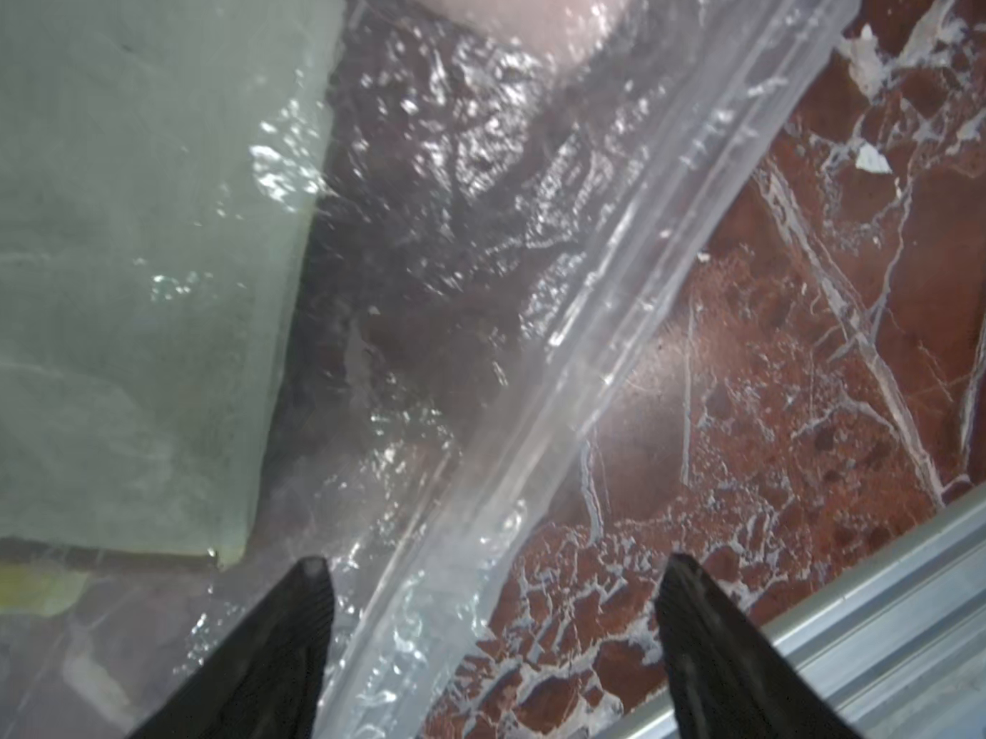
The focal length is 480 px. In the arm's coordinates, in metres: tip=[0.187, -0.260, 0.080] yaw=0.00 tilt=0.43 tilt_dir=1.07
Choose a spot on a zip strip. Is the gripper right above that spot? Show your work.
Zip strip: at (613, 298)
Going straight down, the gripper lands at: (451, 444)
Error right in the picture ≈ 0.058 m
Error up in the picture ≈ 0.046 m
Picture right, in the arm's axes = (cos(yaw), sin(yaw)) = (cos(0.00), sin(0.00)) = (1.000, 0.000)
Picture up, in the arm's axes = (-sin(yaw), cos(yaw)) = (0.000, 1.000)
Move = error right * picture right + error up * picture up = 0.058 * (1.000, 0.000) + 0.046 * (0.000, 1.000) = (0.058, 0.046) m
Target = tip + move = (0.187, -0.260) + (0.058, 0.046) = (0.245, -0.214) m
Distance to move = sqrt(0.058^2 + 0.046^2) = 0.074 m
Lined up (within 0.02 m)? 0.074 >= 0.02, so no
